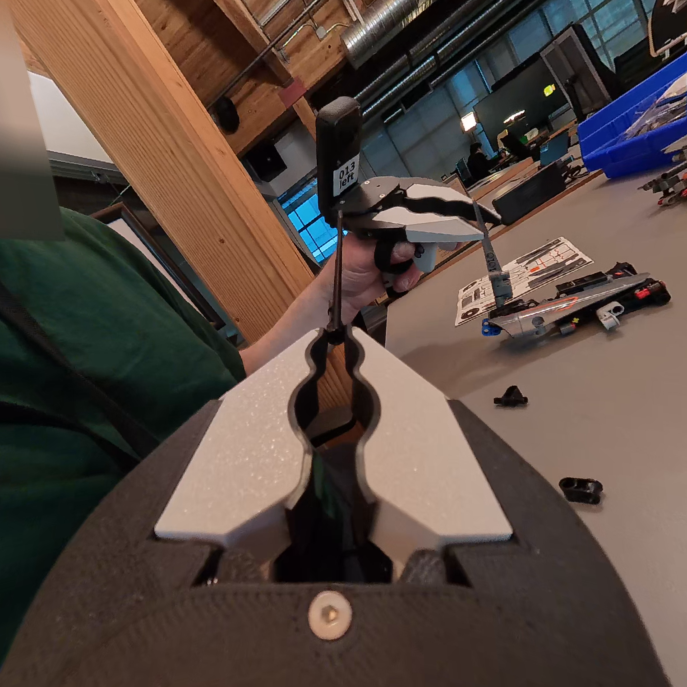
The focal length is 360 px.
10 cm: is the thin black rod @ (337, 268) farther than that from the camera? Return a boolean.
true
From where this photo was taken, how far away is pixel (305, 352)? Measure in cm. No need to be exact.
11 cm
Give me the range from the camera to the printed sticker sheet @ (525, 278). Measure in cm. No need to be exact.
46 cm
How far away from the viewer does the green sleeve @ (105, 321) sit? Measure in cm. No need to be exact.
29 cm
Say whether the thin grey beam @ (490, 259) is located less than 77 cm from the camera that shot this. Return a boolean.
true
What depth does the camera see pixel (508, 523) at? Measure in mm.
65 mm
